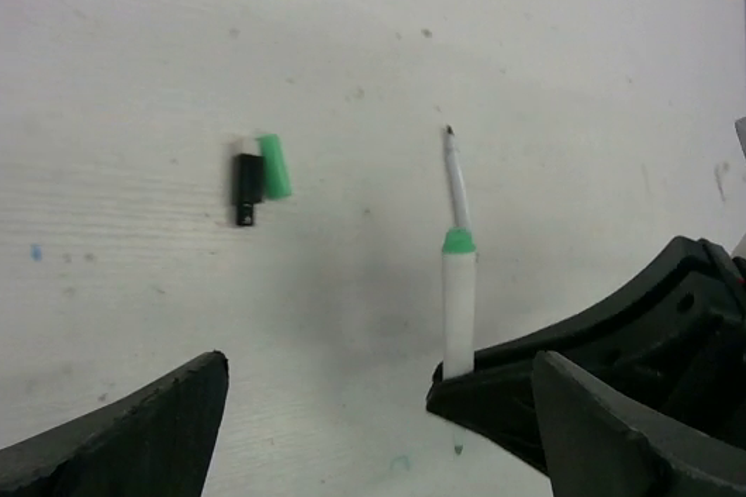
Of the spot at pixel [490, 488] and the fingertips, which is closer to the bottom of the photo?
the spot at pixel [490, 488]
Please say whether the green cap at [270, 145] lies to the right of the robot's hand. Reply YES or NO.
NO
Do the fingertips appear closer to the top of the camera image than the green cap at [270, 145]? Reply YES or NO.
NO
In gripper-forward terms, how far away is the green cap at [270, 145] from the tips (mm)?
142 millimetres
